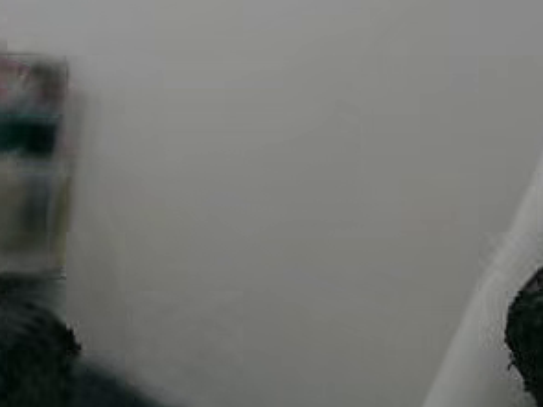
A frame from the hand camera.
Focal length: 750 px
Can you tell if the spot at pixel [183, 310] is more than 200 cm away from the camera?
No

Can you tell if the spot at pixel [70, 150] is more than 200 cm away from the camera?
No

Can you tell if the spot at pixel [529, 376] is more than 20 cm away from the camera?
No

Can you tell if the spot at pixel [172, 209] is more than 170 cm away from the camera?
No

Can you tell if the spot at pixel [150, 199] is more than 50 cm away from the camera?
Yes

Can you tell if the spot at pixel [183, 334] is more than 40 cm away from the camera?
Yes

